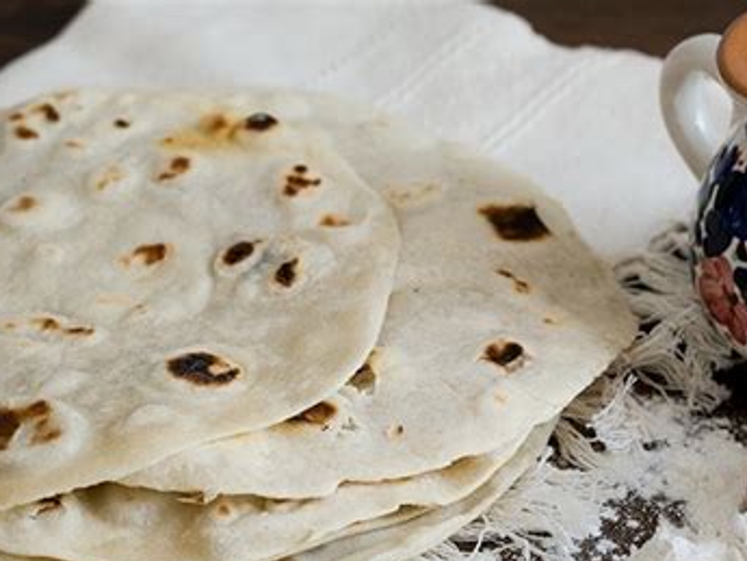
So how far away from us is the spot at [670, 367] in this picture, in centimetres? 96.4 centimetres
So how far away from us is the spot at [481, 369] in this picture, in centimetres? 91.3 centimetres
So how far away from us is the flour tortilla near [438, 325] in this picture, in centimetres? 93.4 centimetres
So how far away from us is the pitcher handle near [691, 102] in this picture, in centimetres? 98.1 centimetres
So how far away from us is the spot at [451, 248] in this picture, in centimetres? 97.5 centimetres
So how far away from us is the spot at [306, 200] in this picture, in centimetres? 98.4 centimetres
